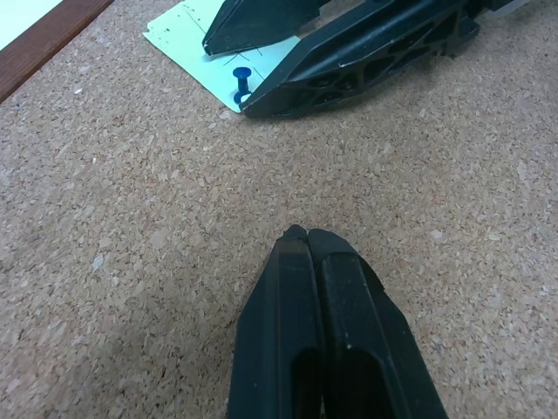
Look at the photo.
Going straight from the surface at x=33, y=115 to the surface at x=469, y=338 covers 6.4 inches.
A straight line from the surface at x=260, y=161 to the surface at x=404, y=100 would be 2.6 inches long.
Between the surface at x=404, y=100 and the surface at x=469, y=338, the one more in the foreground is the surface at x=469, y=338.
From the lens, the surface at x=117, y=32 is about 5.9 inches away.
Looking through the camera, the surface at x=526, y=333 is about 3.8 inches away.
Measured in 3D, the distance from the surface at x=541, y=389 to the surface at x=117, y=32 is 7.8 inches.
